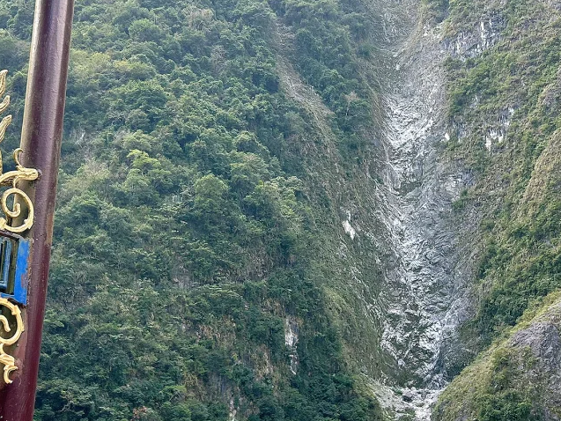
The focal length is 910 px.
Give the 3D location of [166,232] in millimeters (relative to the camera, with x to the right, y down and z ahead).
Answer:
(-4224, 812, 33612)

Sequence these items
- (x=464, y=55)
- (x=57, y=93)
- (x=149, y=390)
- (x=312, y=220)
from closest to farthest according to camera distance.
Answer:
(x=57, y=93) < (x=149, y=390) < (x=312, y=220) < (x=464, y=55)

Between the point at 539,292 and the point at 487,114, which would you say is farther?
the point at 487,114

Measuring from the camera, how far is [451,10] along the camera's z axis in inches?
2075

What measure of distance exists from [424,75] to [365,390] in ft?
79.3

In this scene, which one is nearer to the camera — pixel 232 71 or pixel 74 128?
pixel 74 128

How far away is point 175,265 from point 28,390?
97.7ft

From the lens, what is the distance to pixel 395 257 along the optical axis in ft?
149

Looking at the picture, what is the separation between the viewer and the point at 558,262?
35.5 meters

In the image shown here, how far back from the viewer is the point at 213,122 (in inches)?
1596

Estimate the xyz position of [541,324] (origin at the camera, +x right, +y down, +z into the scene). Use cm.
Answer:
(887, 390, 3092)

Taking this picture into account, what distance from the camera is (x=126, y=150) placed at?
121 ft

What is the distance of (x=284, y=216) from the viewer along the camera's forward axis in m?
37.2

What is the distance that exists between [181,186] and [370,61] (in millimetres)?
22318

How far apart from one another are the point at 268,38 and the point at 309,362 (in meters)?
22.5

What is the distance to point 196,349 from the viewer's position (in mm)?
30626

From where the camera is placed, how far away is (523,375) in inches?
1173

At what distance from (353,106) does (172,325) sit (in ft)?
75.6

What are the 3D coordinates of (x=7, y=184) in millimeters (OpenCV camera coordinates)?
(-1159, -109, 3837)

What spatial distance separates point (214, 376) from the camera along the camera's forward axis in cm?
3081

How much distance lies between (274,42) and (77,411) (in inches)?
1166

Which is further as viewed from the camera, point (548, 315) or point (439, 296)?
point (439, 296)

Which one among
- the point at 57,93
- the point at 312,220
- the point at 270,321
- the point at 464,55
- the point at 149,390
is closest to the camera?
the point at 57,93
